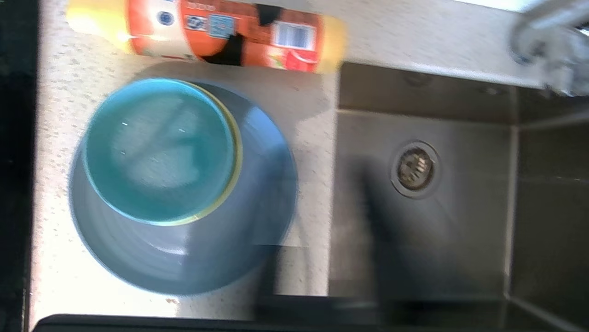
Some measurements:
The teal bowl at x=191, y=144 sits 26 centimetres from the camera.
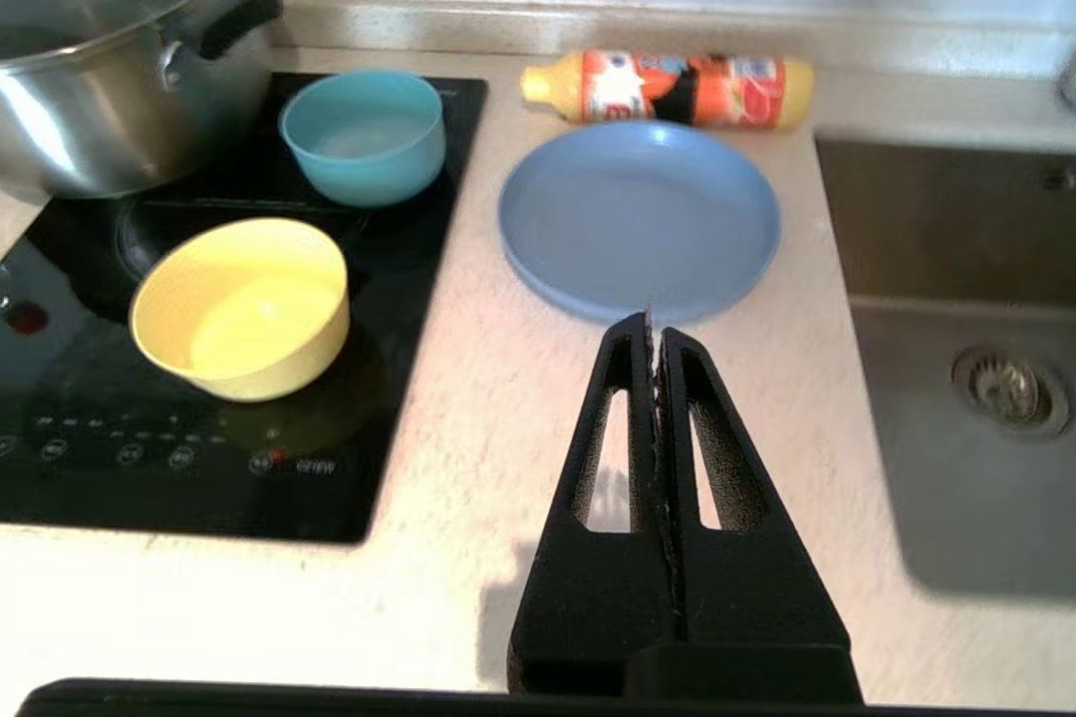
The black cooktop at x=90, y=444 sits 38 centimetres from the camera.
